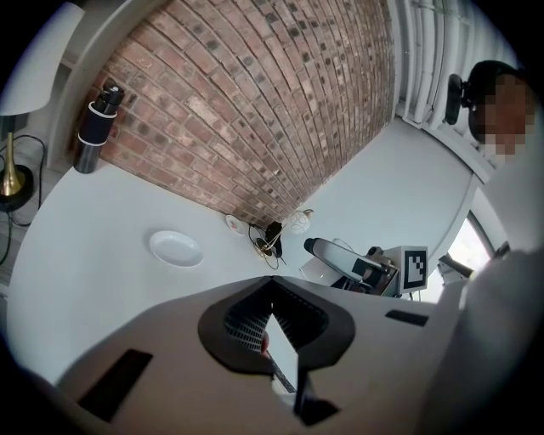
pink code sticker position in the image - Not found.
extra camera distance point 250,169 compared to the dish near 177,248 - 0.289 m.
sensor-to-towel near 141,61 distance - No towel in view.
